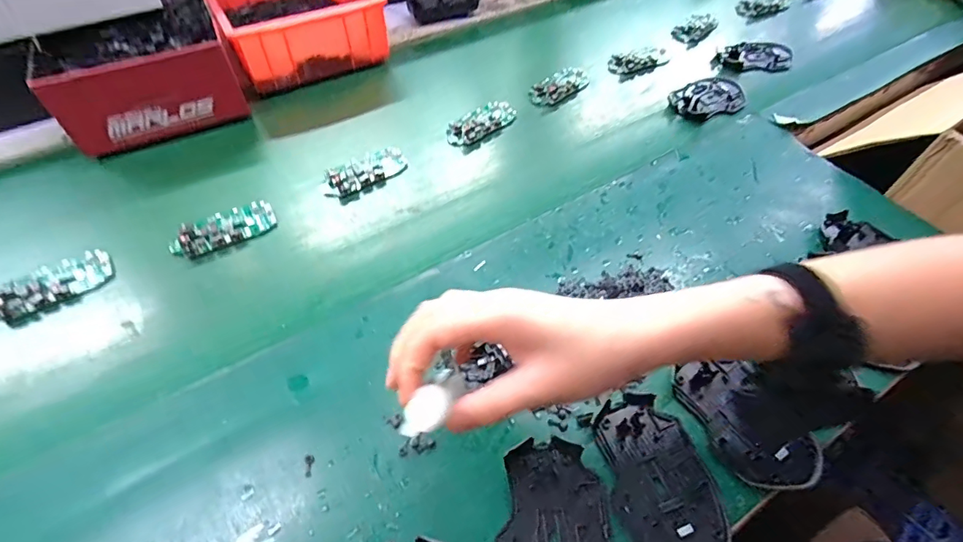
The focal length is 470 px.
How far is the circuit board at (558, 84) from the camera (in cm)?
63.9
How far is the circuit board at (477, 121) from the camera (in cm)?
58.4
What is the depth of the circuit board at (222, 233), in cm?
47.4
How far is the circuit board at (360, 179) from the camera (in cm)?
53.0
